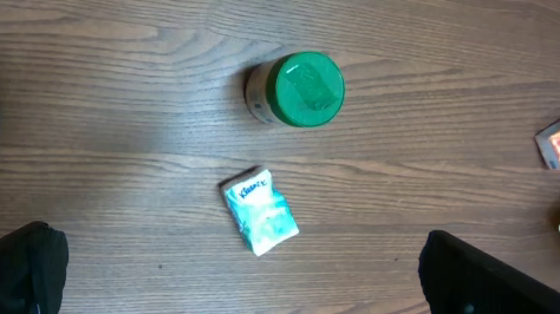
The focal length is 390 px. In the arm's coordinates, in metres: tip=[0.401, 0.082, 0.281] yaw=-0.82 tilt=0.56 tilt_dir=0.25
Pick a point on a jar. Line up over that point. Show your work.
Jar: at (299, 90)
Spot straight below the gripper: (151, 151)
Offset right in the picture ≈ 0.114 m
Offset up in the picture ≈ 0.056 m
Picture right, in the arm's axes = (cos(yaw), sin(yaw)) = (cos(-0.82), sin(-0.82)) = (0.682, -0.731)
Picture up, in the arm's axes = (-sin(yaw), cos(yaw)) = (0.731, 0.682)
Move = offset right · picture right + offset up · picture up = 0.114 · (0.682, -0.731) + 0.056 · (0.731, 0.682) = (0.119, -0.045) m
New position = tip + move = (0.401, 0.082) + (0.119, -0.045) = (0.520, 0.037) m
Length of the move = √(0.119² + (-0.045)²) = 0.127 m
Lined up before moving (within 0.02 m)? 0.127 ≥ 0.02, so no
